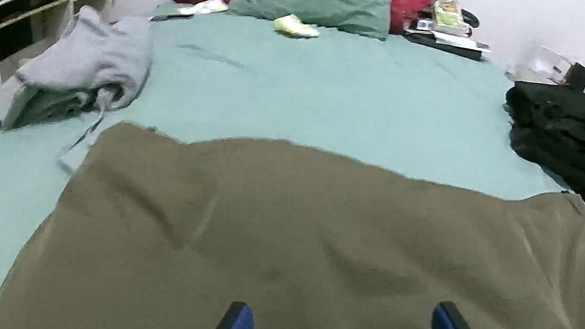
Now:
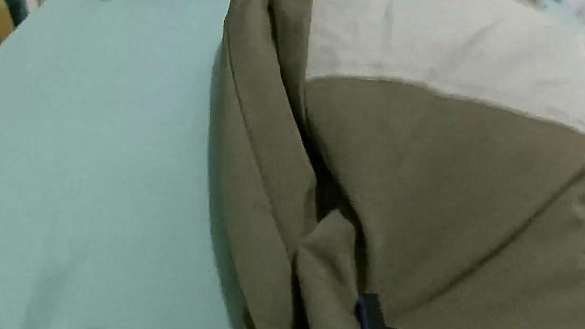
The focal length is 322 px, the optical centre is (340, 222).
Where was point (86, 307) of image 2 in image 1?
out of view
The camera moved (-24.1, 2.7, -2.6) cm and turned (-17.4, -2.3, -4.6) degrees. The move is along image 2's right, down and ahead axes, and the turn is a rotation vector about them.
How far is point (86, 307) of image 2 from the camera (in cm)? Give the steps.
In image 1: out of view, so can't triangulate
Estimated depth ≈ 13.1 cm
